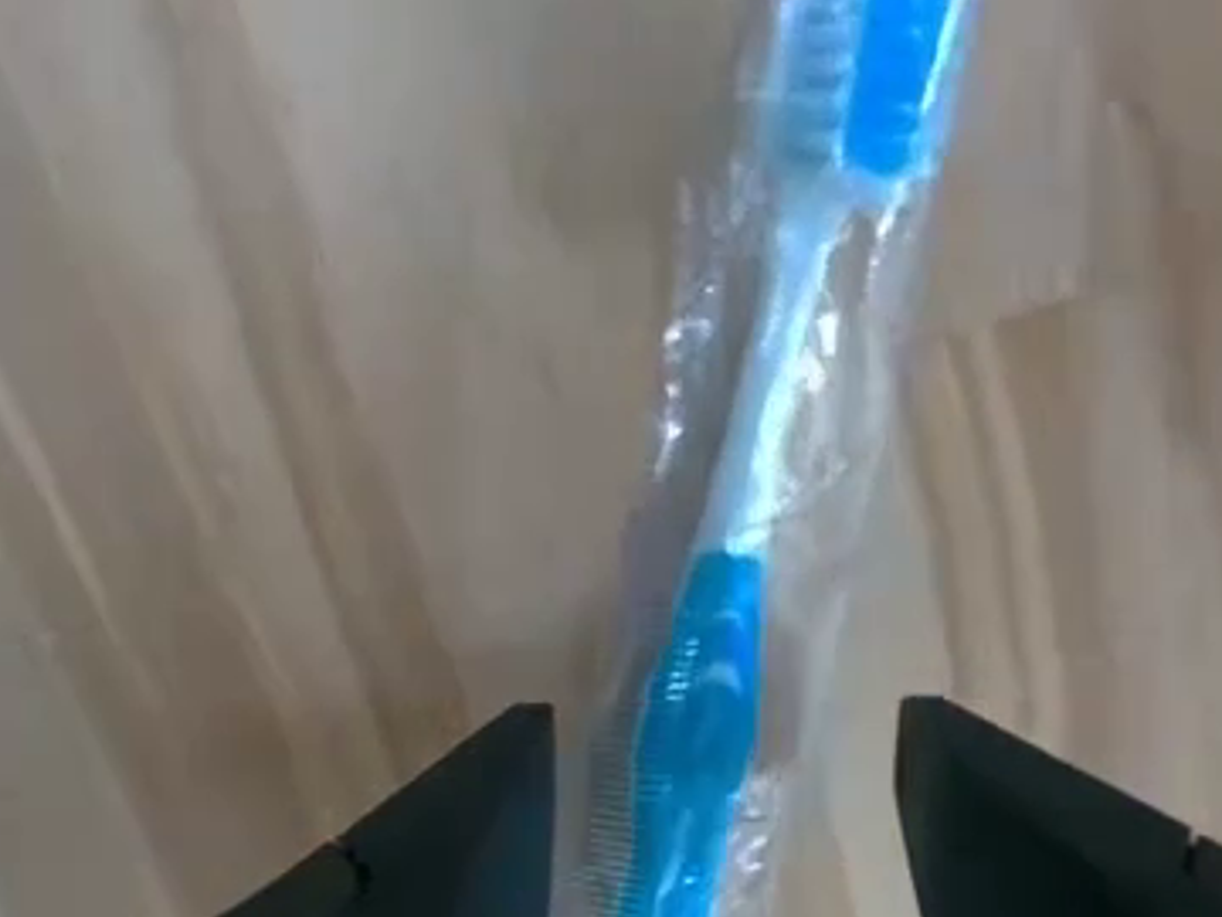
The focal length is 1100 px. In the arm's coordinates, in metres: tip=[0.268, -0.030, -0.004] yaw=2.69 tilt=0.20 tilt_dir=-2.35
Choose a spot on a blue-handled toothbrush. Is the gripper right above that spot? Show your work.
Blue-handled toothbrush: pixel (704, 670)
Where the gripper would land: (745, 734)
Error right in the image ~ -0.004 m
Error up in the image ~ 0.007 m
Image right, in the arm's axes = (cos(yaw), sin(yaw)) = (cos(2.69), sin(2.69)) = (-0.900, 0.436)
Image up, in the arm's axes = (-sin(yaw), cos(yaw)) = (-0.436, -0.900)
Move = error right * image right + error up * image up = -0.004 * (-0.900, 0.436) + 0.007 * (-0.436, -0.900) = (0.001, -0.008) m
New position = tip + move = (0.268, -0.030) + (0.001, -0.008) = (0.269, -0.038) m
Distance to move = sqrt(0.001**2 + (-0.008)**2) = 0.008 m
Lined up (within 0.02 m)? 0.008 < 0.02, so yes
